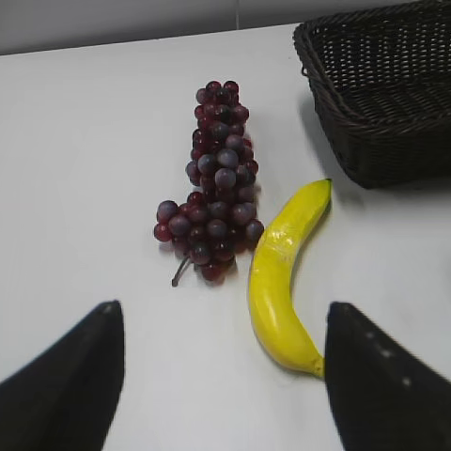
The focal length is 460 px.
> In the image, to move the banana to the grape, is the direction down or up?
up
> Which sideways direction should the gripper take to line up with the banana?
right
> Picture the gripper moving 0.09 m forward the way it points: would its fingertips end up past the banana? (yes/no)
no
